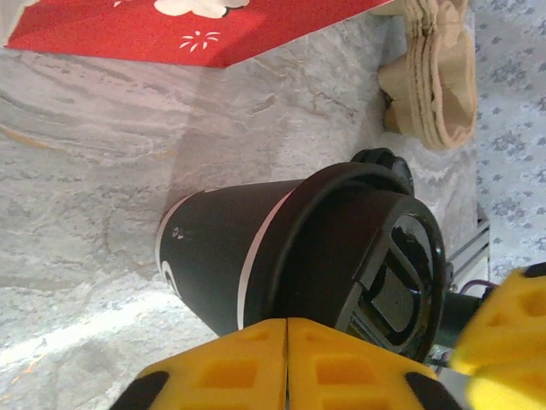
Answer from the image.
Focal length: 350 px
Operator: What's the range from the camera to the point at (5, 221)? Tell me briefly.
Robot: I'd say 141 mm.
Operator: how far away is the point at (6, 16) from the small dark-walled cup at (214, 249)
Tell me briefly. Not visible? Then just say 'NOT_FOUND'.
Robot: ~110 mm
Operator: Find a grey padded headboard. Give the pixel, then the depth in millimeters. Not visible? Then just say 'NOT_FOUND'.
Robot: NOT_FOUND
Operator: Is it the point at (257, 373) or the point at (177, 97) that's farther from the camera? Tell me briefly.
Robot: Probably the point at (177, 97).
